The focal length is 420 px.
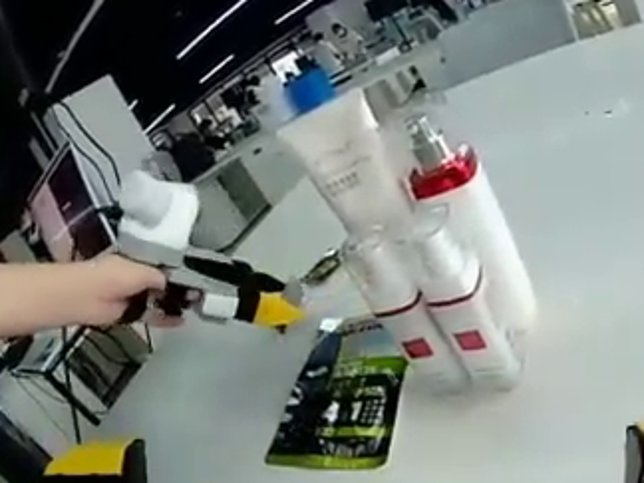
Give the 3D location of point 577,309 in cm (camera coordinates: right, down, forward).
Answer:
(16.6, 4.4, 23.5)

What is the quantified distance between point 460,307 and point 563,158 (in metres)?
0.315

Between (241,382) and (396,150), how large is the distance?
294 millimetres

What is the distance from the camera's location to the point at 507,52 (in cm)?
106.1

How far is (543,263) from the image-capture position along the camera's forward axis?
0.293 metres

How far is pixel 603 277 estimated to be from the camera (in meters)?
0.241

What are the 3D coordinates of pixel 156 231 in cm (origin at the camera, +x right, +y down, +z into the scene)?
(-14.1, -0.9, 33.4)

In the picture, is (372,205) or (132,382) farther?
(132,382)

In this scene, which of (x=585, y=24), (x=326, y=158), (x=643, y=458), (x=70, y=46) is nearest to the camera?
(x=643, y=458)

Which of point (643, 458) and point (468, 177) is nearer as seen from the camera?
point (643, 458)

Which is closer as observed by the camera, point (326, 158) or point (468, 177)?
point (468, 177)

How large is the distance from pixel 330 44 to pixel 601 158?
16.869 feet

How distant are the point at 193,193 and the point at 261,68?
5253 millimetres

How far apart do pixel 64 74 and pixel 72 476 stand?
4.625 metres

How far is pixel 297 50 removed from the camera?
16.500ft

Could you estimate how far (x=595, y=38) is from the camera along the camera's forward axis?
769 mm

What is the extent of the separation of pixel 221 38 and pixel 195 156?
6.899ft

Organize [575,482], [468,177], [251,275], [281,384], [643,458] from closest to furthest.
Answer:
[643,458]
[575,482]
[468,177]
[281,384]
[251,275]

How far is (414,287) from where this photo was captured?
0.214m

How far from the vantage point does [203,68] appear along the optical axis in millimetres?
5044

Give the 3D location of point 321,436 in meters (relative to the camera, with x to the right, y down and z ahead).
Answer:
(-0.004, 0.139, 0.277)

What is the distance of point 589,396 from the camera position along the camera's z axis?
181 millimetres

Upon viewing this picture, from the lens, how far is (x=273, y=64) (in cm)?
504.0
